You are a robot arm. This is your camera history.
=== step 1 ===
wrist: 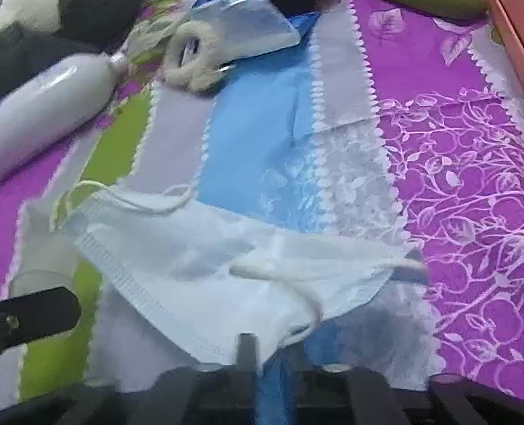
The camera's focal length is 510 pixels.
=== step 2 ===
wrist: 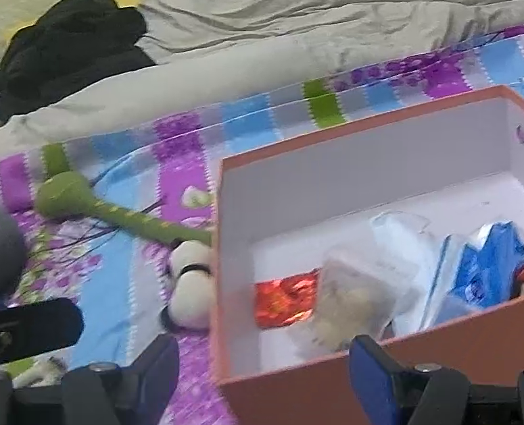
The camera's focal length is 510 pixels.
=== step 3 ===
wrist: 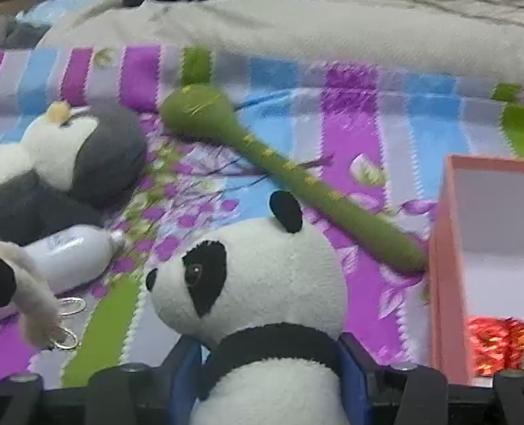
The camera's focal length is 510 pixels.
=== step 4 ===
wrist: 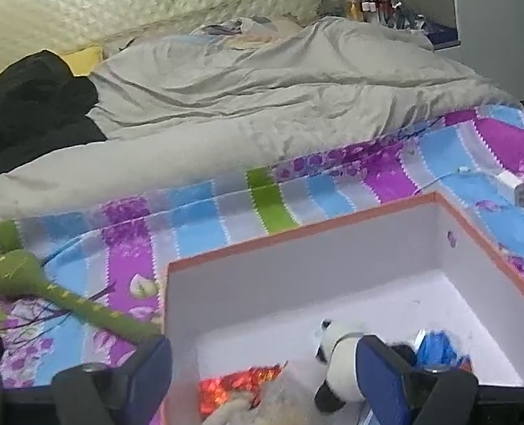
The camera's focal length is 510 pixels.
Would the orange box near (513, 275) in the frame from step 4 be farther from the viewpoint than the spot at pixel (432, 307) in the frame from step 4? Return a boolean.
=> False
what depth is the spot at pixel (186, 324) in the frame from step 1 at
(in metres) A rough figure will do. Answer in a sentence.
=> The spot at pixel (186, 324) in the frame from step 1 has a depth from the camera of 0.19m.
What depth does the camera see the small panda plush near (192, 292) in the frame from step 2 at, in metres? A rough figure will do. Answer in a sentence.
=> From the lens, the small panda plush near (192, 292) in the frame from step 2 is about 0.50m away.
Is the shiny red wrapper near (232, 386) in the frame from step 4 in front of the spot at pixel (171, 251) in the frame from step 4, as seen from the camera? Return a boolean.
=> True
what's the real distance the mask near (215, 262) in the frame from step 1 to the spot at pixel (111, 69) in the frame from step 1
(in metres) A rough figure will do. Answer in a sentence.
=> distance from the mask near (215, 262) in the frame from step 1 to the spot at pixel (111, 69) in the frame from step 1 is roughly 0.28m
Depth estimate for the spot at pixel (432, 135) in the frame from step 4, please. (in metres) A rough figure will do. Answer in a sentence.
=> Measured from the camera, the spot at pixel (432, 135) in the frame from step 4 is 0.84m away.
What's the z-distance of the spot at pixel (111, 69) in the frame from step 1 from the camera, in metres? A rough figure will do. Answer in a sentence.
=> The spot at pixel (111, 69) in the frame from step 1 lies at roughly 0.41m from the camera.
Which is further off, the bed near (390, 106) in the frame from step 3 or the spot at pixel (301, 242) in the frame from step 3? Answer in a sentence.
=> Measured from the camera, the farther of the bed near (390, 106) in the frame from step 3 and the spot at pixel (301, 242) in the frame from step 3 is the bed near (390, 106) in the frame from step 3.
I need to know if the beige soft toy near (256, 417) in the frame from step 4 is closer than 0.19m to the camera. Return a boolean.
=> False
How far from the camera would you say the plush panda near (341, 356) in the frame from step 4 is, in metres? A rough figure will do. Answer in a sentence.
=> The distance between the lens and the plush panda near (341, 356) in the frame from step 4 is 0.42m.
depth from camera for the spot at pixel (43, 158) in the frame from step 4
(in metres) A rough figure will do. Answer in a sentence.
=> Measured from the camera, the spot at pixel (43, 158) in the frame from step 4 is 1.06m away.
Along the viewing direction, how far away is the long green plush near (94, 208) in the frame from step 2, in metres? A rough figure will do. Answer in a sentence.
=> The long green plush near (94, 208) in the frame from step 2 sits 0.72m from the camera.
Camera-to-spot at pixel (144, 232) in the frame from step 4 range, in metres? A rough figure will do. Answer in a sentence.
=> The spot at pixel (144, 232) in the frame from step 4 has a depth from the camera of 0.82m.
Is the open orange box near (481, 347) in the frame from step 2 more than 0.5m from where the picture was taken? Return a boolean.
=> False
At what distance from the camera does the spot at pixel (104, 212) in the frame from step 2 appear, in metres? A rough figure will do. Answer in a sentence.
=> From where the picture was taken, the spot at pixel (104, 212) in the frame from step 2 is about 0.71m away.
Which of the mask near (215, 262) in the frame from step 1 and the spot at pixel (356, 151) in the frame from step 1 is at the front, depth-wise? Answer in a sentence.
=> Of the two, the mask near (215, 262) in the frame from step 1 and the spot at pixel (356, 151) in the frame from step 1, the one nearest the camera is the mask near (215, 262) in the frame from step 1.
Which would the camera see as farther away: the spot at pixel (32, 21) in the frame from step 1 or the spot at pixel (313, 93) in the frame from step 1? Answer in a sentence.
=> As for the spot at pixel (32, 21) in the frame from step 1 and the spot at pixel (313, 93) in the frame from step 1, the farther away is the spot at pixel (32, 21) in the frame from step 1.
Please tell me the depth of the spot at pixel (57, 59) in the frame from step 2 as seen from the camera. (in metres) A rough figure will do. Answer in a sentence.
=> The image puts the spot at pixel (57, 59) in the frame from step 2 at a depth of 1.13m.
